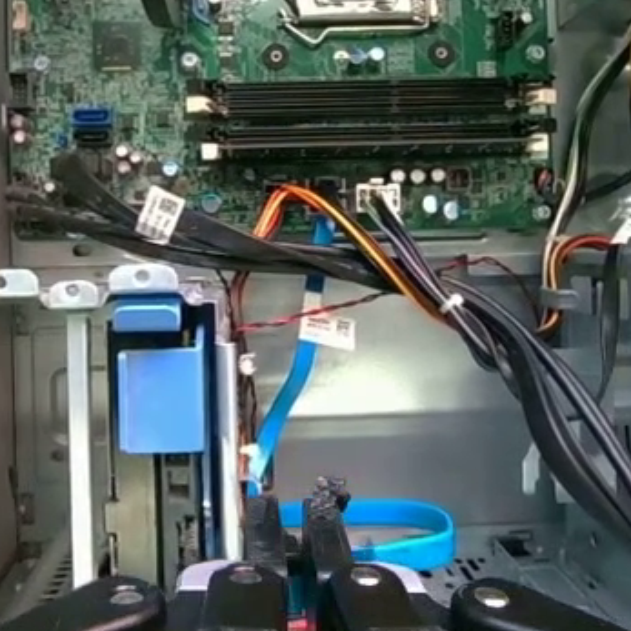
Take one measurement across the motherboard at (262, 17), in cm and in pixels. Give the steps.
True span ≈ 24.3 cm
Edges: (8, 17), (546, 17)
Apparent span = 546 − 8 = 538 px
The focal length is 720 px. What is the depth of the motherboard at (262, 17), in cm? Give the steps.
Distance = focal length × true span ÷ apparent span = 720 × 24.3 ÷ 538 = 32.5 cm
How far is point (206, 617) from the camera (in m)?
0.099
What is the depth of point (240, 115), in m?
0.316
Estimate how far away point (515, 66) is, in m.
0.325
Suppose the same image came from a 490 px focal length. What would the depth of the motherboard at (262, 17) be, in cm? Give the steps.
Distance = focal length × true span ÷ apparent span = 490 × 24.3 ÷ 538 = 22.1 cm
